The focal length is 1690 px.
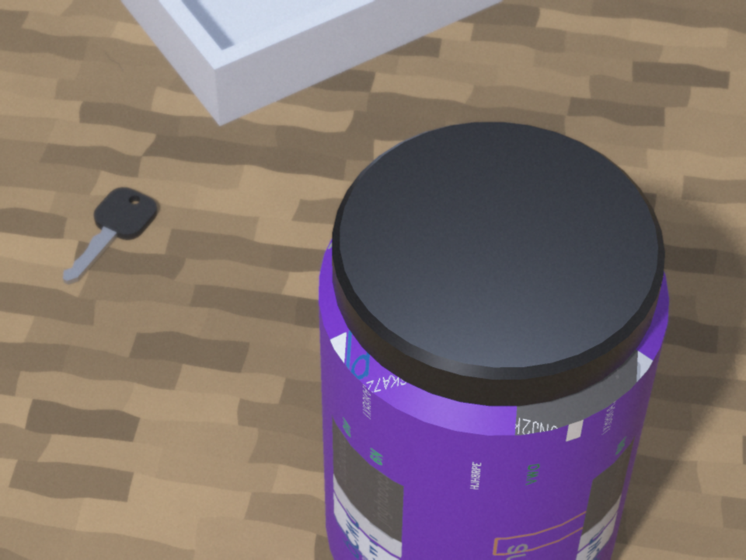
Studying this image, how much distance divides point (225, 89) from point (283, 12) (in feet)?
0.199

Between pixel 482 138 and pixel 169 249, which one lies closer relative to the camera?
pixel 482 138

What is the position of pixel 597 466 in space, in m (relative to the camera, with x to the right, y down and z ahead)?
(0.057, 0.047, 0.427)

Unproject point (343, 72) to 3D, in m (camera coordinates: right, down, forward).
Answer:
(-0.011, -0.079, 0.641)

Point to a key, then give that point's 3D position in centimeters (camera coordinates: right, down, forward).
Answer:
(114, 225), at (-9.0, -1.9, 59.0)

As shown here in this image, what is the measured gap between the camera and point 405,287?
15.81 inches

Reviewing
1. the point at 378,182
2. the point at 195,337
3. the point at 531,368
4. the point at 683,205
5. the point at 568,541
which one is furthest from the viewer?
the point at 683,205

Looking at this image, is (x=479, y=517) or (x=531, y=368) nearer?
(x=531, y=368)

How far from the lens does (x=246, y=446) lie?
0.538 metres

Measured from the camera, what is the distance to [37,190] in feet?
1.980

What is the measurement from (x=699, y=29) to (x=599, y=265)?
0.278 m

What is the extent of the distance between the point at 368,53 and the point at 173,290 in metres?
0.130

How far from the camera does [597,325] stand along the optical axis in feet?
1.295

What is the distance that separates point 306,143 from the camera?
0.619 m

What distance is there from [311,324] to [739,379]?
0.143 m

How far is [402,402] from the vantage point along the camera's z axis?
0.403 meters

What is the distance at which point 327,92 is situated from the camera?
0.635m

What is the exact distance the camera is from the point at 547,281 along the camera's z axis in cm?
40.3
